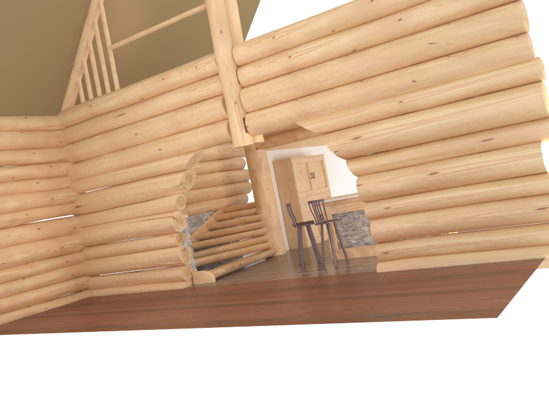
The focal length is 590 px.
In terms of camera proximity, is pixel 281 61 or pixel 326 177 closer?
pixel 281 61

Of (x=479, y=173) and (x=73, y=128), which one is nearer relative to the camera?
(x=479, y=173)

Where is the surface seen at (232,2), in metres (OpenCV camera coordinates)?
(-0.82, -3.94, 11.26)

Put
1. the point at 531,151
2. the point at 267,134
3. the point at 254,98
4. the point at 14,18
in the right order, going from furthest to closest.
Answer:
the point at 267,134 > the point at 14,18 > the point at 254,98 > the point at 531,151

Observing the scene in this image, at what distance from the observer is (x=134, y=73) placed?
1521 cm

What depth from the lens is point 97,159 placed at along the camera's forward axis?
529 inches

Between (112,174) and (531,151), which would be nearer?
(531,151)

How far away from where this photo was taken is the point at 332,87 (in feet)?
32.9

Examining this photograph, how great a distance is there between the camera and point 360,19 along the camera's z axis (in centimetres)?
957

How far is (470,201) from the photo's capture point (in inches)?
351

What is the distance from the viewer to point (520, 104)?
8263 mm

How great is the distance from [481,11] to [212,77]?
5109mm

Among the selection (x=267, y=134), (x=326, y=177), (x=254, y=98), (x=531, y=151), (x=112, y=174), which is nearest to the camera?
(x=531, y=151)

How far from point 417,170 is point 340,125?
1559mm

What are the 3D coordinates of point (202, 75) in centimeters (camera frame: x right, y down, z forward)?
(-141, -257, 1150)

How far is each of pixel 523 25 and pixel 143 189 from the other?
26.6 feet

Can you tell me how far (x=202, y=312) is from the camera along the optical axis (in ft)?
30.4

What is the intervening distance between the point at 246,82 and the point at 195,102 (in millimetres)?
1355

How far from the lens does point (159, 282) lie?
12.8 meters

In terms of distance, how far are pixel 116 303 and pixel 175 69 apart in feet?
16.2

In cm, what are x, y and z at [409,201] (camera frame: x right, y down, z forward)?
(217, -7, 941)

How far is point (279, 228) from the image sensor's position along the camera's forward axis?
15.2m

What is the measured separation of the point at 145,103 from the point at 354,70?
4.93 m
